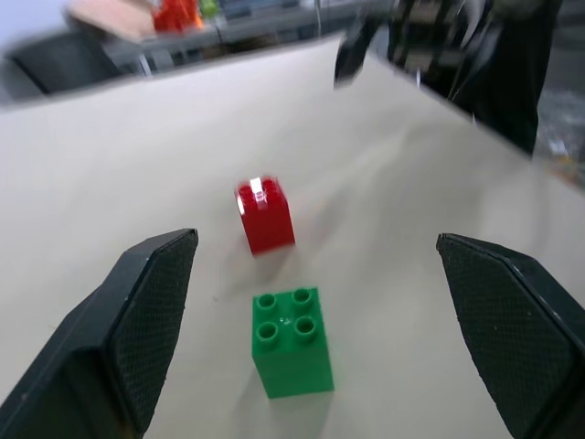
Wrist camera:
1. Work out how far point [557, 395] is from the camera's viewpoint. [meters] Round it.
Roughly 0.06 meters.
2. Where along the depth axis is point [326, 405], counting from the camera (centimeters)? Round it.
The depth is 16 centimeters.
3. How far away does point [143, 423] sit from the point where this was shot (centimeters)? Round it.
I'd say 7 centimeters.
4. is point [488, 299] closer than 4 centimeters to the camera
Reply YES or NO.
NO.
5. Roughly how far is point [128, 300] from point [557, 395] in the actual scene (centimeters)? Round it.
About 8 centimeters apart.
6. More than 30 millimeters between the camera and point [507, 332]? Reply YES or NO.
YES.
